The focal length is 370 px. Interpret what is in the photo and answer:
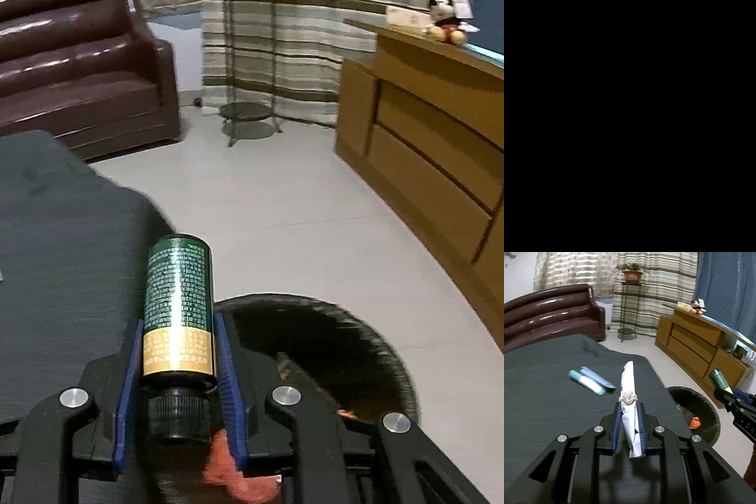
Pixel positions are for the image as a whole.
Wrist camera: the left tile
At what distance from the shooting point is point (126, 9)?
1600 millimetres

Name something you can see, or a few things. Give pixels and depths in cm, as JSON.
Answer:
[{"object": "bin", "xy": [377, 343], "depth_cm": 31.5}, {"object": "green bottle", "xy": [177, 295], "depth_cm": 10.8}]

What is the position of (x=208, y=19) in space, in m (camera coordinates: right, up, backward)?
(-0.194, 1.316, -1.765)

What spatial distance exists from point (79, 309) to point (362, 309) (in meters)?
0.878

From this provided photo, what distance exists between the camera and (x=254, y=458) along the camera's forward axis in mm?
65

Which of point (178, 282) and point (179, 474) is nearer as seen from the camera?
point (178, 282)

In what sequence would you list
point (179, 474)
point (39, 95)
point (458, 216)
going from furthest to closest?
point (39, 95) → point (458, 216) → point (179, 474)

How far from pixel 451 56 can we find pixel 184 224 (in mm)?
996

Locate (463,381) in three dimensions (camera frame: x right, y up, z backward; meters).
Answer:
(0.552, -0.322, -0.770)

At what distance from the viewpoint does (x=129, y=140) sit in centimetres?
159.4

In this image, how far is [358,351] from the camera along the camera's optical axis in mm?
328

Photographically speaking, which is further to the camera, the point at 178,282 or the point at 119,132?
the point at 119,132

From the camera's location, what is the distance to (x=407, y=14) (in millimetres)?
1020

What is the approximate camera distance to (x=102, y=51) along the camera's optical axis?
1612 millimetres

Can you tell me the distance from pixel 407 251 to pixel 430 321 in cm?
30.1

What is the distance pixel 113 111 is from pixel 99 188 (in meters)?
1.364

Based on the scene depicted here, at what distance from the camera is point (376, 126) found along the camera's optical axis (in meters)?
1.283

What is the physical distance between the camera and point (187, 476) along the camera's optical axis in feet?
0.802
